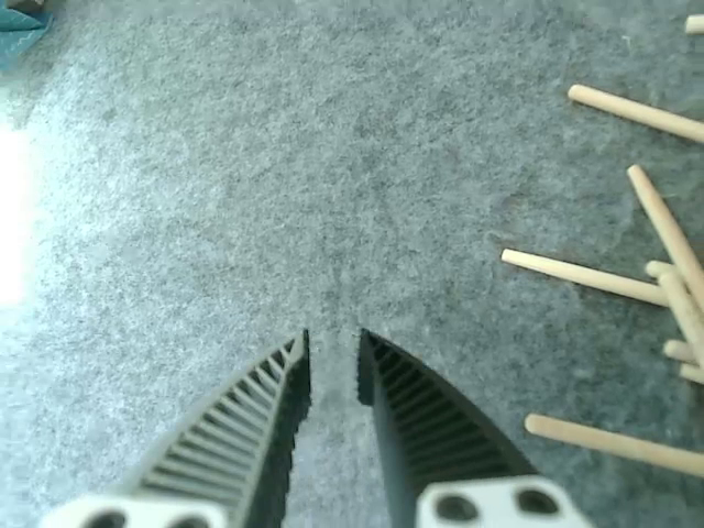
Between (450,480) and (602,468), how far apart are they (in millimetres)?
96

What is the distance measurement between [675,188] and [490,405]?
3.77 inches

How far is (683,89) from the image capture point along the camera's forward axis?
0.576 ft

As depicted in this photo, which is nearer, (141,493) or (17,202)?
(141,493)

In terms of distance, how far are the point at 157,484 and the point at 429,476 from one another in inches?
1.73

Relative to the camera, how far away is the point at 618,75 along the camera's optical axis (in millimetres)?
186

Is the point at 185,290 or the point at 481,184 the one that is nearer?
the point at 481,184

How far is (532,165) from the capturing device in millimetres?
188

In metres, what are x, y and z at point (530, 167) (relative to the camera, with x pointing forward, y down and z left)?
(0.188, -0.037, -0.068)

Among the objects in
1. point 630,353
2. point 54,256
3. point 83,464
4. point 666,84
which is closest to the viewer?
point 630,353

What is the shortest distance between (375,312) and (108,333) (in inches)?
5.33

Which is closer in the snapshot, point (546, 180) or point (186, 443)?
point (186, 443)

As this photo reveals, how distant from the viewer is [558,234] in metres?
0.177

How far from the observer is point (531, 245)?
17.9 cm

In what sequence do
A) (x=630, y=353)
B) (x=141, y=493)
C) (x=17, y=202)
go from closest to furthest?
(x=141, y=493) < (x=630, y=353) < (x=17, y=202)

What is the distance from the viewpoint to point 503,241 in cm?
18.3

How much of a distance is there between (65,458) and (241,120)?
17.9 centimetres

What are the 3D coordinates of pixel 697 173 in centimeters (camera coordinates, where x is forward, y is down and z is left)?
(16.6, -3.1, -11.6)

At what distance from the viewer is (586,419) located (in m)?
0.156

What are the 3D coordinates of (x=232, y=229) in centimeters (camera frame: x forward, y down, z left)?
(23.1, -1.7, 5.5)

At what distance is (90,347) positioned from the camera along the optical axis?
241mm

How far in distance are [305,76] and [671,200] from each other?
0.545 feet

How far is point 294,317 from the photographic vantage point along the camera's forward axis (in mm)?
205
